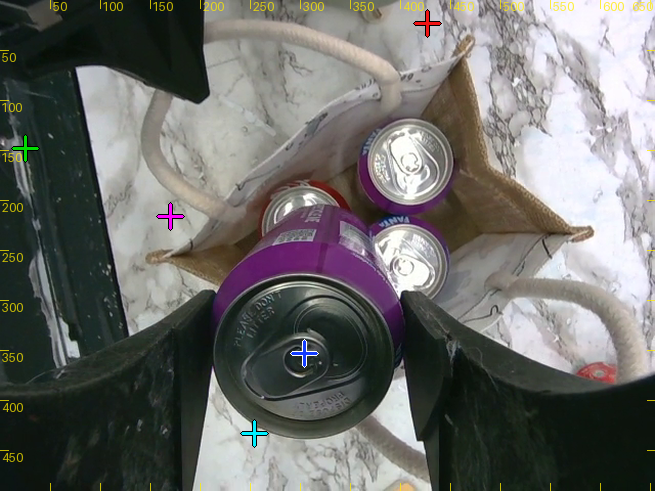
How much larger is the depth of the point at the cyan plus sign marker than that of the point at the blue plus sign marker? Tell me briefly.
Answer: 269 mm.
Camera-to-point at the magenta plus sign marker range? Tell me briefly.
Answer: About 377 mm.
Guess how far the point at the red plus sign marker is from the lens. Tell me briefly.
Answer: 361 mm or so.
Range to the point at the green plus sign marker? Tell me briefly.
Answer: Close to 376 mm.
